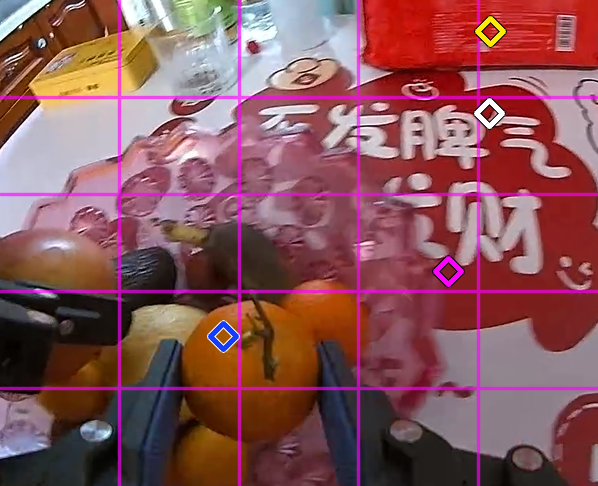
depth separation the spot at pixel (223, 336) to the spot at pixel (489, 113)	23.7 cm.
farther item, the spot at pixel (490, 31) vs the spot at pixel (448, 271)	The spot at pixel (490, 31).
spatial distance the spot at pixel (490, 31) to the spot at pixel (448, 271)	25.7 cm.
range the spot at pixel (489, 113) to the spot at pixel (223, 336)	33.8 cm.
